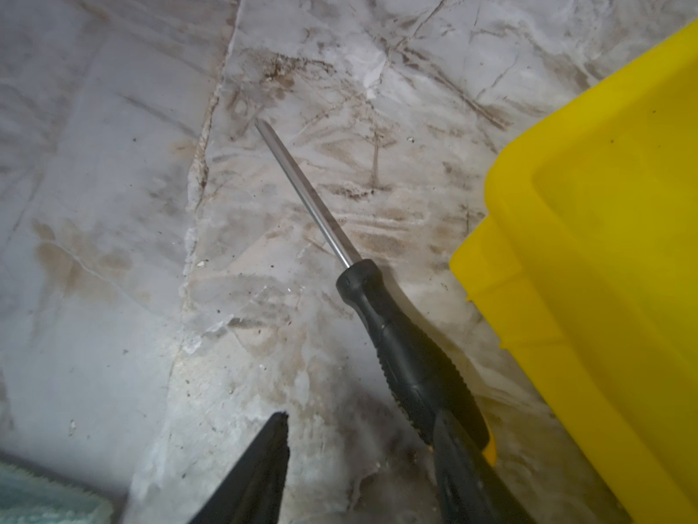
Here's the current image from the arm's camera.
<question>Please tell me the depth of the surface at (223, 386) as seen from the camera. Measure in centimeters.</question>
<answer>13.3 cm.</answer>
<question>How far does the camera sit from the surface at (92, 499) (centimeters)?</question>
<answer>Close to 11.8 cm.</answer>
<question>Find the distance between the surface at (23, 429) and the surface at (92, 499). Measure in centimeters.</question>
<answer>Just about 4.6 cm.</answer>
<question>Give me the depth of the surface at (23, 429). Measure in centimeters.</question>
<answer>Close to 13.2 cm.</answer>
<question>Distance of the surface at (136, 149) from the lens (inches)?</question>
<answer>The surface at (136, 149) sits about 6.6 in away.</answer>
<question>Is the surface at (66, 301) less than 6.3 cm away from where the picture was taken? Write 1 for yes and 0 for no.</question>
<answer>0</answer>
